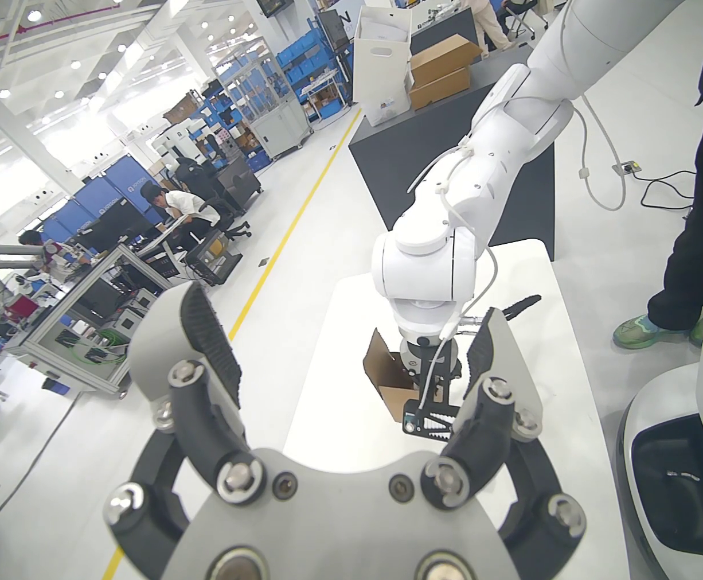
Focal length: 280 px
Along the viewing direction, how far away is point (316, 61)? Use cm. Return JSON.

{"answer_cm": 590.3}

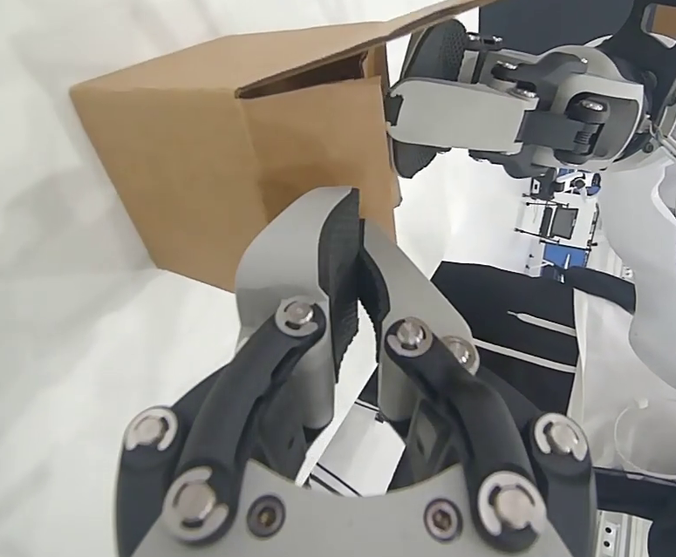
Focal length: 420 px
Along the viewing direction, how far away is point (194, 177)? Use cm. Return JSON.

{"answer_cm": 12.7}

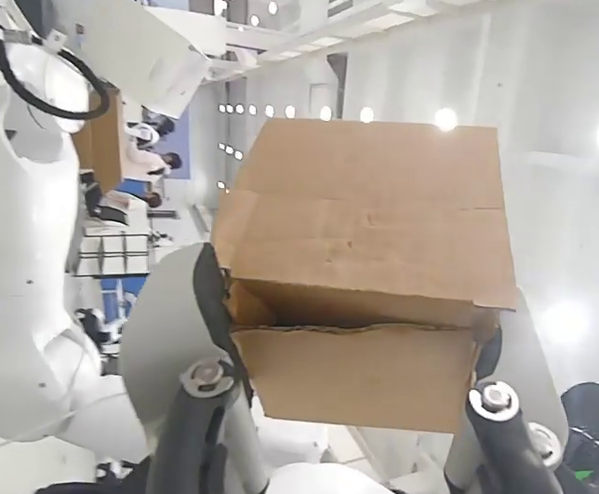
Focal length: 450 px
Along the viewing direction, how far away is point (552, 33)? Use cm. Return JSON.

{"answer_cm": 584.9}

